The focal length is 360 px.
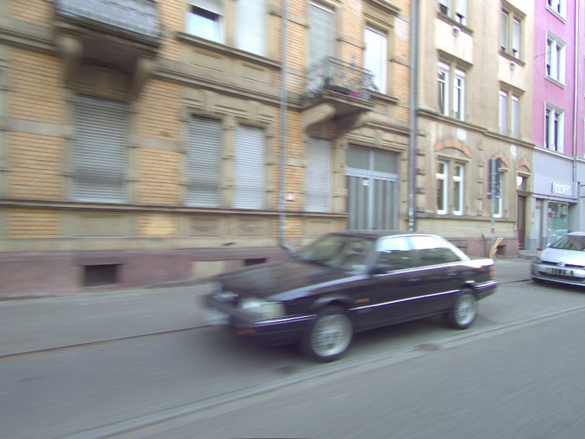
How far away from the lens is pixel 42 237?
6.28 metres

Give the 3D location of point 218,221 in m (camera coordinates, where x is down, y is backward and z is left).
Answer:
(0.03, -8.33, 1.74)

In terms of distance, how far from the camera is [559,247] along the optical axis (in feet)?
33.6

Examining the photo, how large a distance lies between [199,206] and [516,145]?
15420 millimetres

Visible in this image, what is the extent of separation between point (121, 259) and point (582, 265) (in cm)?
1087

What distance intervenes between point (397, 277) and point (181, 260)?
15.8 feet

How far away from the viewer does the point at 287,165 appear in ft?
31.2

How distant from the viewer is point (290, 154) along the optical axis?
960cm

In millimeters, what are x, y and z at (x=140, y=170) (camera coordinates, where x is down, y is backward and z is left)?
(-979, -7285, 3147)

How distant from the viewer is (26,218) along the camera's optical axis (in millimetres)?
6153

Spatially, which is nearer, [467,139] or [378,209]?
[378,209]

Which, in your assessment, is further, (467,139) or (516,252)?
(516,252)

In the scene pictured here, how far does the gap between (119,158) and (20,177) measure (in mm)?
1749

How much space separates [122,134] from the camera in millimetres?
7262

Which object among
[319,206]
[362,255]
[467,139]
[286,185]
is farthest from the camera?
[467,139]

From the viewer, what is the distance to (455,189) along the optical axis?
14.5 m

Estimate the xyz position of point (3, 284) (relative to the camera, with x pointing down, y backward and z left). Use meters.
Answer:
(1.05, -5.79, 4.87)

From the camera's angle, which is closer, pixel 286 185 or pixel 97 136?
pixel 97 136

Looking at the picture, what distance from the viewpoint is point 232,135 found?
8728mm

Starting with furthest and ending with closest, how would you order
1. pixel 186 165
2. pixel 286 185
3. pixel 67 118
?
pixel 286 185 > pixel 186 165 > pixel 67 118

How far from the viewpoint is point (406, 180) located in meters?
12.3

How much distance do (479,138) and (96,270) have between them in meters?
14.4

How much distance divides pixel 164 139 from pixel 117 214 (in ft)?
5.90
